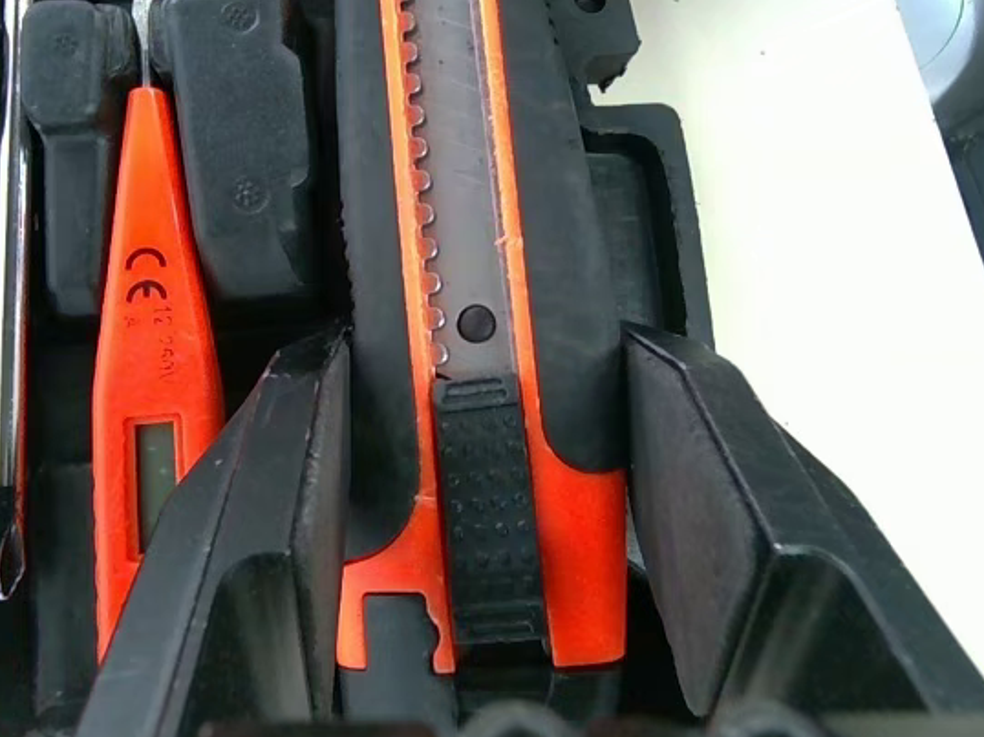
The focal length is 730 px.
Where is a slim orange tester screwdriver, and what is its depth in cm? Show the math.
Position in the image: (156, 383)
Edges: (101, 321), (209, 321)
Span in the image = 209 - 101 = 108 px
Real span ≈ 1.5 cm
Distance = focal length · real span / span in the image = 730 · 1.5 / 108 = 10.1 cm
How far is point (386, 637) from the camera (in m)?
0.091
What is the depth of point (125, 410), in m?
0.097
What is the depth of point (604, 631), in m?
0.095
